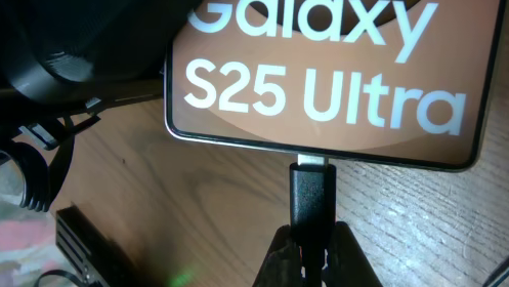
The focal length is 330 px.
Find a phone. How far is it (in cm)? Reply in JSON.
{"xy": [332, 53], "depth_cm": 7.4}
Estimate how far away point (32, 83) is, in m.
0.063
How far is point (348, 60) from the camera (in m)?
0.074
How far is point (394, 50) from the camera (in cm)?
7.3
